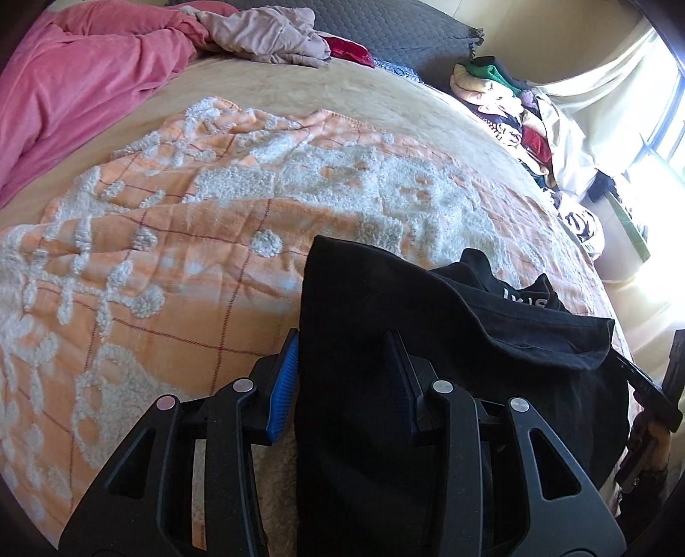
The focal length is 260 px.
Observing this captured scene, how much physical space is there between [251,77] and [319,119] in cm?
32.2

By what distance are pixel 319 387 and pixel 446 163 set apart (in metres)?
0.42

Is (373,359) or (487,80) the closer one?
(373,359)

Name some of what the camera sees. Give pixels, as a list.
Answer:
- crumpled pink quilt (72, 94)

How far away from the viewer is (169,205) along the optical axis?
142 millimetres

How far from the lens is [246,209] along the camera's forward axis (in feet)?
0.54

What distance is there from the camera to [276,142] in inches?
9.74

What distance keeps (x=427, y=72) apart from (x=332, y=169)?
175.7 centimetres

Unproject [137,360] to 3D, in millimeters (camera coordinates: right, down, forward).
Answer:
(-105, 45, 100)

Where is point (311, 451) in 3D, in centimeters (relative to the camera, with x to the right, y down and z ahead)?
(-1.3, 7.7, 9.5)

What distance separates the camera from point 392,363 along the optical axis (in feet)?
0.32

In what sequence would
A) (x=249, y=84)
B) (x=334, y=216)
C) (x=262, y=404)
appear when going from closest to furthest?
(x=262, y=404), (x=334, y=216), (x=249, y=84)

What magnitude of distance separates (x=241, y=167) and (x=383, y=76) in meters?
1.10

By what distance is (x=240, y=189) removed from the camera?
0.631 ft

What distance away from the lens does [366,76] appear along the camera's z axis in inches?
31.78

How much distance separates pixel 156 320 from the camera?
4.57 inches

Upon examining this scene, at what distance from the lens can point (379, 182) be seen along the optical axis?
0.27 m

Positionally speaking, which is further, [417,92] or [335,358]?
[417,92]
